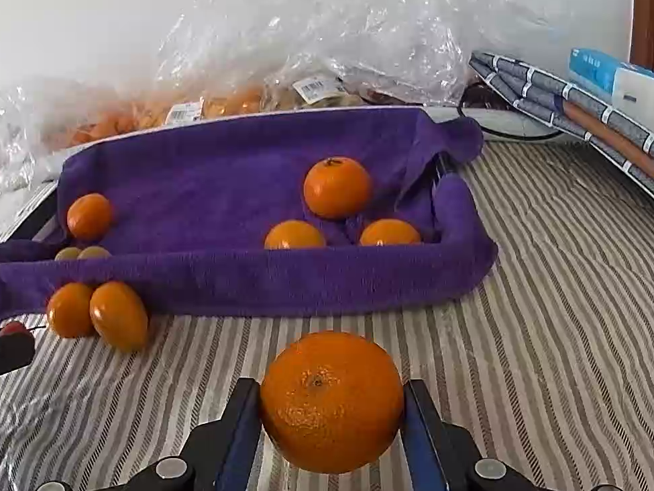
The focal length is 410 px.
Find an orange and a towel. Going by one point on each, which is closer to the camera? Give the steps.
Orange: at (331, 402), depth ≈ 10.3 cm
Towel: at (197, 195), depth ≈ 31.6 cm
Depths: 10.3 < 31.6
Closer to the camera: orange
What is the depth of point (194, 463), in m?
0.080
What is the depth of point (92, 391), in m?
0.189
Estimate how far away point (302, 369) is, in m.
0.109
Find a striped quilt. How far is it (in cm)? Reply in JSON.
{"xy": [604, 353], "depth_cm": 17.4}
